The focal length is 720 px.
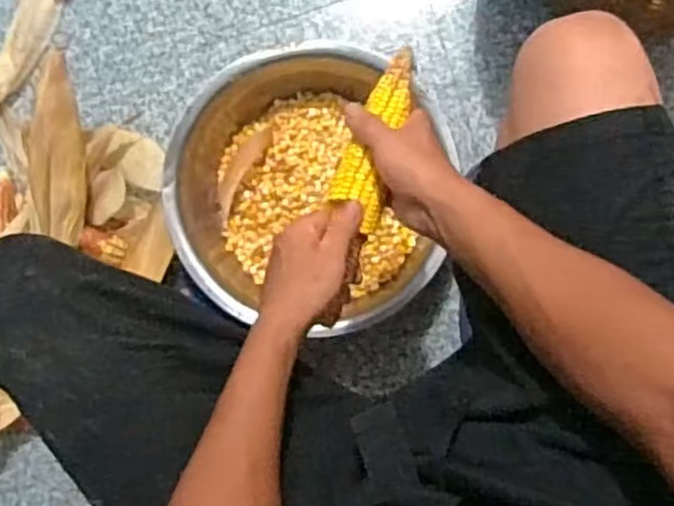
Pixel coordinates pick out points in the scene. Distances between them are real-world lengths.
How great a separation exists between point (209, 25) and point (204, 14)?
0.053ft

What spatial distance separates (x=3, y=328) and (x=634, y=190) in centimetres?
44.9

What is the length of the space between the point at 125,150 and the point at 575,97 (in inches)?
23.38

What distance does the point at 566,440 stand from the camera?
0.487 meters

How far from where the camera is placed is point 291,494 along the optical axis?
52.5cm

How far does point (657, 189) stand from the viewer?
0.489 m

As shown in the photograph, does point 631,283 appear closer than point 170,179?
Yes

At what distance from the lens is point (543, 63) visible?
51.6 cm

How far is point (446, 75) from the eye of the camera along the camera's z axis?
921 millimetres

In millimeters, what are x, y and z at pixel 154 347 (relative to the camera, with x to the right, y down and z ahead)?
(-137, 71, 539)

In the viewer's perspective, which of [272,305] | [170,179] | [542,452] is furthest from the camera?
[170,179]

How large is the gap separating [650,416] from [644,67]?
244 mm

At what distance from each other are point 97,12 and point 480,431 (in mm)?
759

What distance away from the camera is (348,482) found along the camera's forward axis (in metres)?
0.514

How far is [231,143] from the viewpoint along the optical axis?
91.8 centimetres

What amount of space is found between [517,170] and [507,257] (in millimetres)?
80

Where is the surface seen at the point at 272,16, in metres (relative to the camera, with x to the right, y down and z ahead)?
(-0.084, -0.310, 0.938)

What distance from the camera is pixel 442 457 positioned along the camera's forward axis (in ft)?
1.578

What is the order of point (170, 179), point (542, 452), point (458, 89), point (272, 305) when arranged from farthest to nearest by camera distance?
point (458, 89), point (170, 179), point (272, 305), point (542, 452)

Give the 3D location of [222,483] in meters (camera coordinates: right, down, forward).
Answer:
(-0.075, 0.150, 0.466)

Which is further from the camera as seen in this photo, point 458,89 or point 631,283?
point 458,89

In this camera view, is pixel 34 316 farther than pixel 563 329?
Yes

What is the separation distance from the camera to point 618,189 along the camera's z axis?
18.96 inches
